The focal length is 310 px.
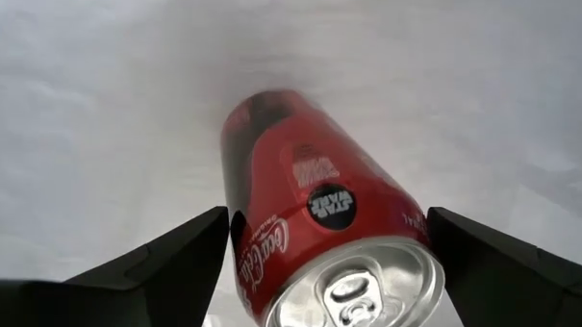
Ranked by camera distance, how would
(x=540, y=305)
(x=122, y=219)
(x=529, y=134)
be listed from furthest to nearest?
(x=529, y=134) → (x=122, y=219) → (x=540, y=305)

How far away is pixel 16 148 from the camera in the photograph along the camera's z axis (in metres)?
0.157

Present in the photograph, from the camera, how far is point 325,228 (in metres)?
0.085

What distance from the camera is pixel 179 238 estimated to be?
0.258 ft

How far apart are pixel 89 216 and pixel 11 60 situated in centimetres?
9.1

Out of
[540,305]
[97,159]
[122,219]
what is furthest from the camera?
[122,219]

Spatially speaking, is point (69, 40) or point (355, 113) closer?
point (69, 40)

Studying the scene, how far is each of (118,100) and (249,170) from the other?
0.293ft

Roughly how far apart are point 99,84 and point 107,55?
0.015m

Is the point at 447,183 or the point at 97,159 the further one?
the point at 447,183

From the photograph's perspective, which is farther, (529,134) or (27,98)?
(529,134)

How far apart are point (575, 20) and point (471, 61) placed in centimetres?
7.6

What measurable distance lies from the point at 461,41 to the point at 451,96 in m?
0.035

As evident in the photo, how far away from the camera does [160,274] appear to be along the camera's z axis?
0.211 ft

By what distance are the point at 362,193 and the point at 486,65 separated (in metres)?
0.177

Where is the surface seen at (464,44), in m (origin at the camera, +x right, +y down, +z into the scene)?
(0.108, -0.074, 0.195)

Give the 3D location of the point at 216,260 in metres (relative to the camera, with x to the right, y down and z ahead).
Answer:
(-0.023, 0.030, 0.095)

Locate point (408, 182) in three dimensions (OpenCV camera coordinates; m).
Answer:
(0.090, 0.014, 0.239)

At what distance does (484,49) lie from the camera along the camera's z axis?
0.200m

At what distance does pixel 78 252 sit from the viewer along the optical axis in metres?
0.193

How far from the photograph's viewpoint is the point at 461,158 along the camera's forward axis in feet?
0.789

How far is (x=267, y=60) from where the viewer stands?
16.9cm

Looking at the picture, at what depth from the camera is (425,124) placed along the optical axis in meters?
0.217
